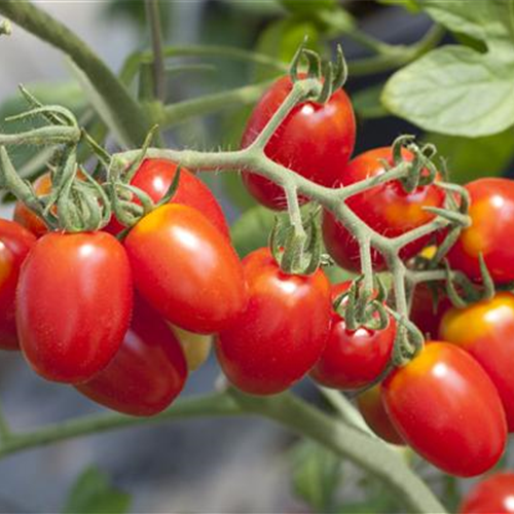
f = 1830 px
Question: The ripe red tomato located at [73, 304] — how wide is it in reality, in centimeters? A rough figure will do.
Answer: 3

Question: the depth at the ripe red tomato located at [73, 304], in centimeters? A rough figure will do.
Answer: 48

